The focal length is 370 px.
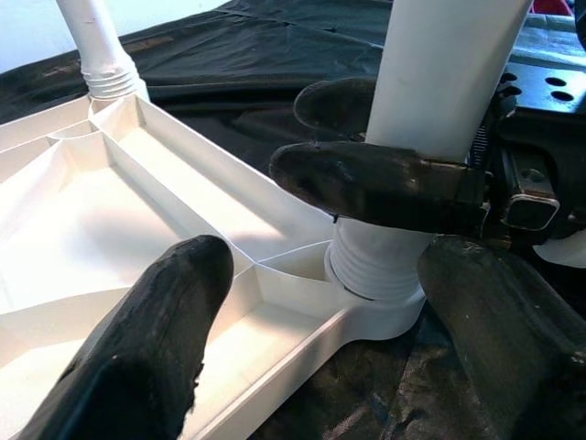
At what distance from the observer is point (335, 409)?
0.520 feet

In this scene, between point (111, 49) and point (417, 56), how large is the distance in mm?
325

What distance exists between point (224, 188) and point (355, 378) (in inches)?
6.33

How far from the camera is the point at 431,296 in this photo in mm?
96

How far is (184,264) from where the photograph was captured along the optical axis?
3.10 inches

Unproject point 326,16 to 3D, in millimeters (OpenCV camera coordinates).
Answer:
(45, -308, 570)

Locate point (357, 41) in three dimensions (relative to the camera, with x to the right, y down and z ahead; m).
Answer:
(0.078, -0.229, 0.482)

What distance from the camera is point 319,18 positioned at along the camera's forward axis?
0.569 m

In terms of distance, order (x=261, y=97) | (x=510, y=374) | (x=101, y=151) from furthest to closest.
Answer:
(x=261, y=97), (x=101, y=151), (x=510, y=374)

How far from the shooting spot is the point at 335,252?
16.5 centimetres

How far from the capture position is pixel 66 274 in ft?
0.688

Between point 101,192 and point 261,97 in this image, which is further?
point 261,97

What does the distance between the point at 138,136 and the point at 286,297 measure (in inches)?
9.61

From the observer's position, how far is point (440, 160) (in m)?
0.111

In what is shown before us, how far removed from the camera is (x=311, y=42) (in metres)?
0.491

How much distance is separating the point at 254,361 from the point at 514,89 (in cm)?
14.3

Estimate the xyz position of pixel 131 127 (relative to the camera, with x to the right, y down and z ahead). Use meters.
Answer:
(-0.153, -0.085, 0.346)

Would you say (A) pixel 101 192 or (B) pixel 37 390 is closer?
(B) pixel 37 390

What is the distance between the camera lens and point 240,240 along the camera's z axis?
230mm

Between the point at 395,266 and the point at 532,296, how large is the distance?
85 millimetres

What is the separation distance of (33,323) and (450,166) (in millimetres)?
186

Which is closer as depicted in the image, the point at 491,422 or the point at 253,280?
the point at 491,422

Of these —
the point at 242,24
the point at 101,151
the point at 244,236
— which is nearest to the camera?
the point at 244,236
